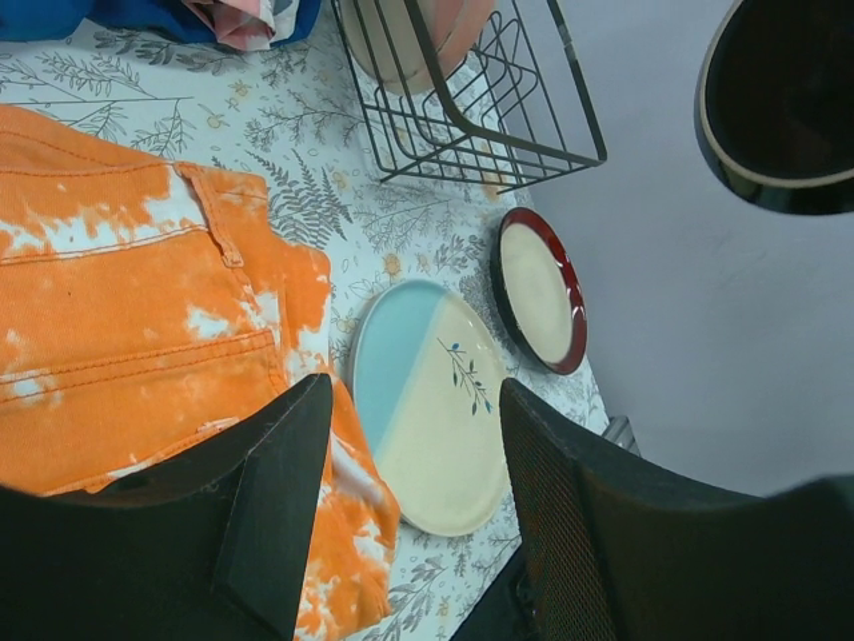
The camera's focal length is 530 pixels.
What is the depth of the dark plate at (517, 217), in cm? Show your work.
True size ~ 19.7 cm
Edges: (512, 210), (561, 373)
Apparent size = sqrt((561 - 512)**2 + (373 - 210)**2) = 170 px
Depth = focal length * true size / apparent size = 530 * 19.7 / 170 = 61.4 cm
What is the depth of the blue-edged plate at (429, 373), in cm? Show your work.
True size ~ 20.6 cm
Edges: (397, 286), (477, 527)
Apparent size = sqrt((477 - 397)**2 + (527 - 286)**2) = 254 px
Depth = focal length * true size / apparent size = 530 * 20.6 / 254 = 43.0 cm
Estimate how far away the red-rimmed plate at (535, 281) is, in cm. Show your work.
True size ~ 19.9 cm
Edges: (514, 208), (559, 373)
Apparent size = sqrt((559 - 514)**2 + (373 - 208)**2) = 171 px
Depth = focal length * true size / apparent size = 530 * 19.9 / 171 = 61.7 cm
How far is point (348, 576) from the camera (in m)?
0.289
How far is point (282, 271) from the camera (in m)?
0.319
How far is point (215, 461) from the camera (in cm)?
8.6
